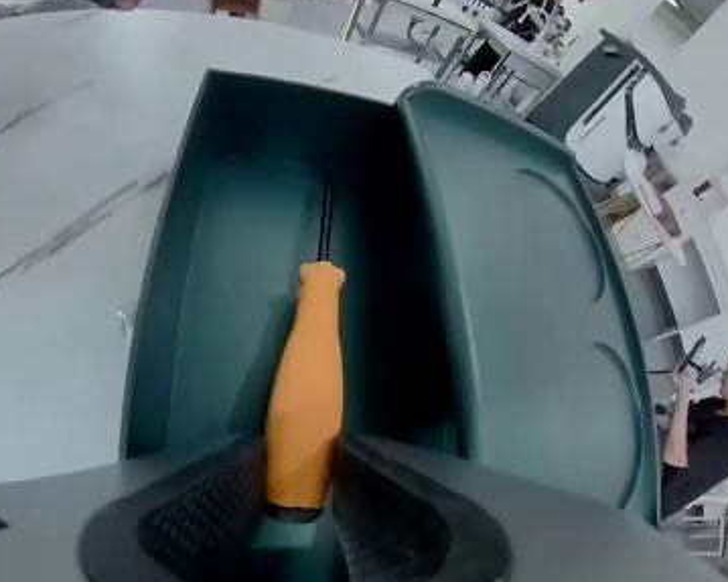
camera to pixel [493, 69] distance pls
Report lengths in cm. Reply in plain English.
Seen from the camera, pixel [493, 69] lies at a depth of 200.7 cm.
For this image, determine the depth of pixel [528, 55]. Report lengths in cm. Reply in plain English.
Pixel [528, 55] sits 191.2 cm from the camera.
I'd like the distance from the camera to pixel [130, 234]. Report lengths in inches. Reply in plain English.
Pixel [130, 234] sits 5.2 in from the camera.
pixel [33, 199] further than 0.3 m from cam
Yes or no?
No.
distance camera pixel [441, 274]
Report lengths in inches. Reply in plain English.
The camera sees pixel [441, 274] at a depth of 4.8 in.
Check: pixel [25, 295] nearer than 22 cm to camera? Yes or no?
Yes.
